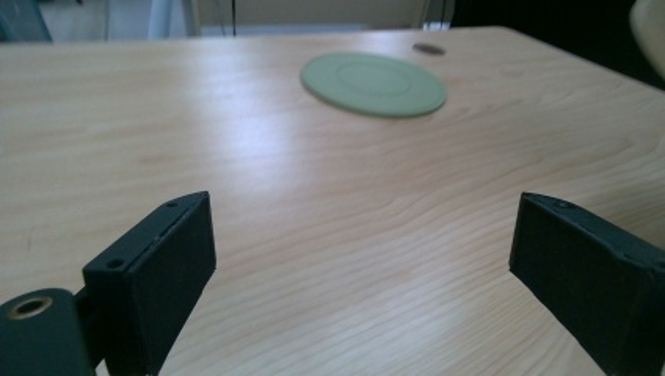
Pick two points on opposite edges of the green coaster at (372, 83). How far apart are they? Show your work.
Actual span ≈ 15.6 cm
Edge pixels: (301, 72), (445, 96)
Span in pixels = √((445 - 301)² + (96 - 72)²) = 146 px
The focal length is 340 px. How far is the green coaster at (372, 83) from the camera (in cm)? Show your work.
Distance from the camera = focal length × actual span / span in pixels = 340 × 15.6 / 146 = 36.3 cm
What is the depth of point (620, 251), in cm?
6.6
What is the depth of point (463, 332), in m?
0.166
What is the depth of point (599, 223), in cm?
7.7
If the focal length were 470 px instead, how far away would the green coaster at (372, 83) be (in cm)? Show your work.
Distance from the camera = focal length × actual span / span in pixels = 470 × 15.6 / 146 = 50.2 cm
